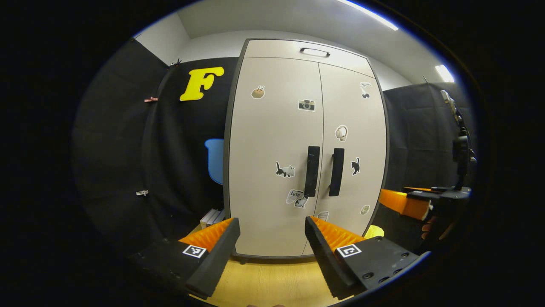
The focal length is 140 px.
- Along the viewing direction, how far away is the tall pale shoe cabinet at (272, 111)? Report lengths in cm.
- Its depth is about 35.2 cm.
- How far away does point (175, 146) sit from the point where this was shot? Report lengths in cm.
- Point (175, 146) sits about 69.6 cm away.
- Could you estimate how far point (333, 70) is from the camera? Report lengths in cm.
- 34.7 cm from the camera.
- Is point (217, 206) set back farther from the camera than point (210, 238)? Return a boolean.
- true
